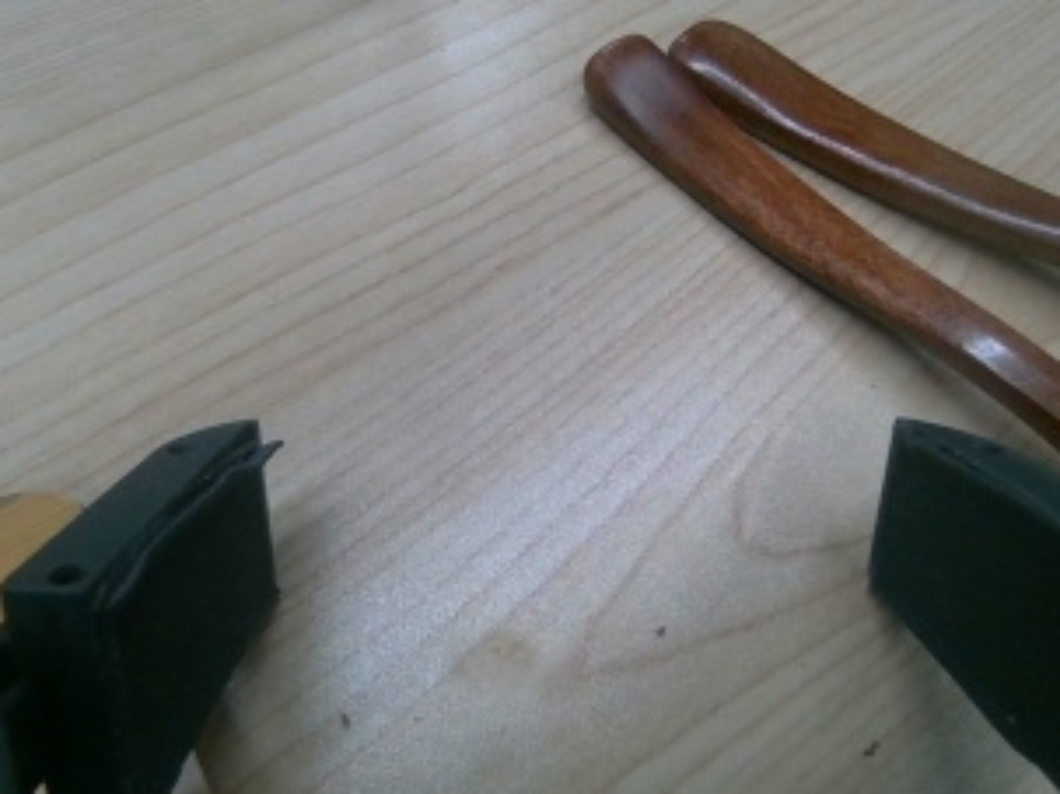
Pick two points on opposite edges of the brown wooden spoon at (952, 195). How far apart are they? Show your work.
Real size ≈ 1.2 cm
Opposite edges: (937, 226), (970, 161)
Apparent size = √((970 - 937)² + (226 - 161)²) = 73 px
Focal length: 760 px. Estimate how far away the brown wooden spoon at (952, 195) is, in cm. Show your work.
Depth = focal length · real size / apparent size = 760 · 1.2 / 73 = 12.5 cm
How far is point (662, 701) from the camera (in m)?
0.095
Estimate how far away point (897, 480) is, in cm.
8.3
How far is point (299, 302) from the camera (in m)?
0.123
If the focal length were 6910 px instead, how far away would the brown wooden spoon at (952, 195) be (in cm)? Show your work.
Depth = focal length · real size / apparent size = 6910 · 1.2 / 73 = 113.6 cm
